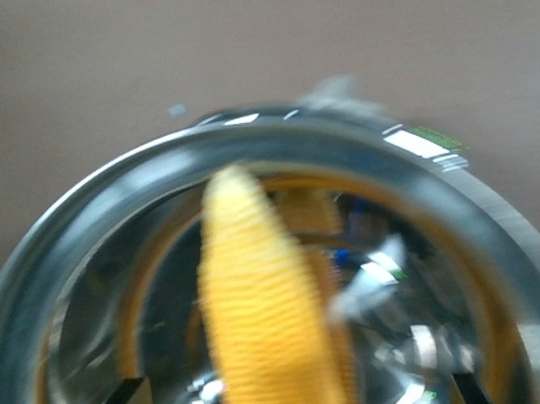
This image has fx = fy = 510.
(1) so is the corn at 275,354 left of the tool tip or what
Write 1 for yes and 0 for no.
Solution: 1
(2) Estimate the camera's range to the corn at 275,354.
Solution: 18.6 cm
